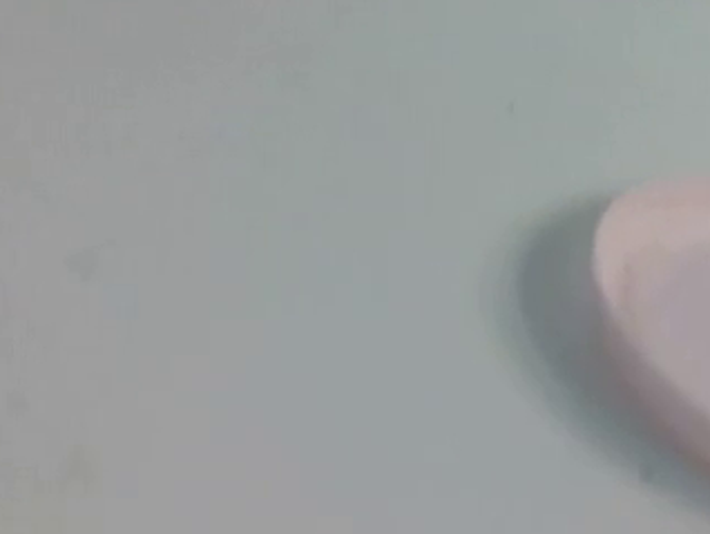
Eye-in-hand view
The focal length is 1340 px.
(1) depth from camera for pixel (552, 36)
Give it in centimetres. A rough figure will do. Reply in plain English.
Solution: Pixel (552, 36) appears at a camera distance of 64 cm.
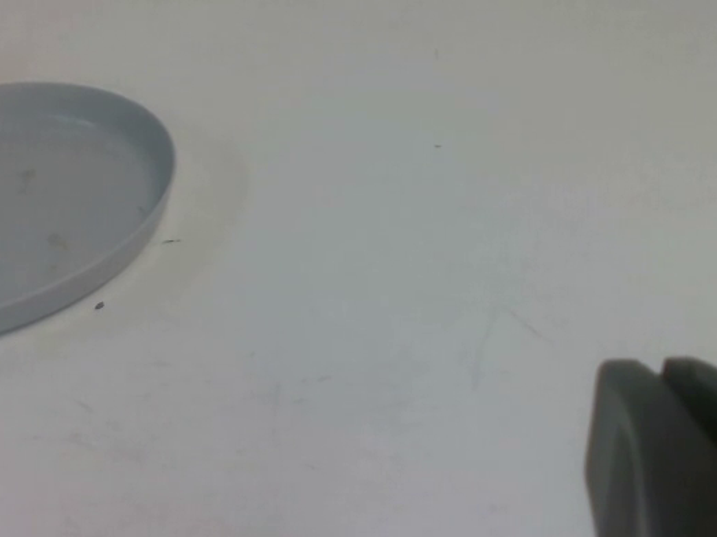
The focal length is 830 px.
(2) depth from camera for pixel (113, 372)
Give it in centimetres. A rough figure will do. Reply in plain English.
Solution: Pixel (113, 372) appears at a camera distance of 31 cm.
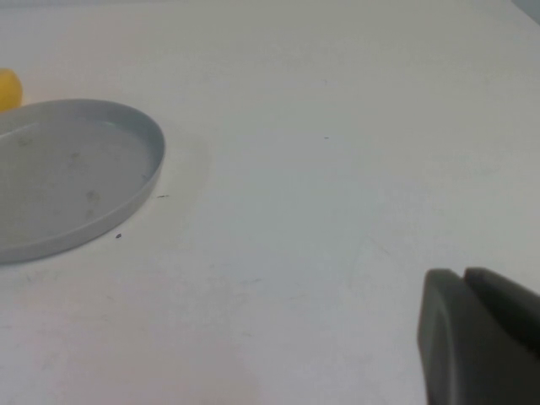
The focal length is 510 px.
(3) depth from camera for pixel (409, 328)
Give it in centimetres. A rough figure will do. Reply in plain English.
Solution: Pixel (409, 328) appears at a camera distance of 28 cm.
